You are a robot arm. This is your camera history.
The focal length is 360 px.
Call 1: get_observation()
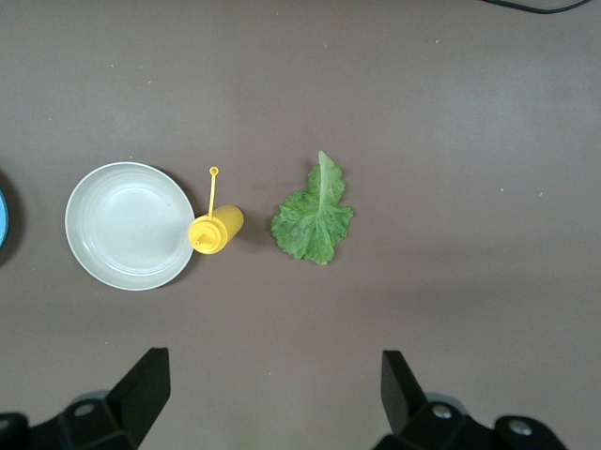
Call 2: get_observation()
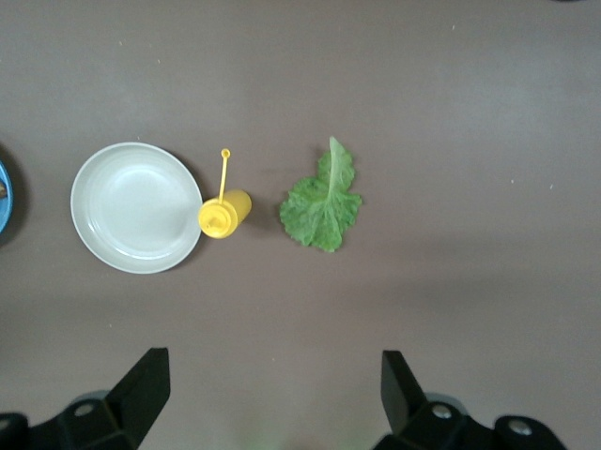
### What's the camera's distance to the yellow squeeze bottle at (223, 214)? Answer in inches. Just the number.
16.4

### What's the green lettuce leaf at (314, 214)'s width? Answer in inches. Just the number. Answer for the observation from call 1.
4.2

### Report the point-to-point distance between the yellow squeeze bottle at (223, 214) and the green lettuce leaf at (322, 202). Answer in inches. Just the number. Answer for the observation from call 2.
7.0

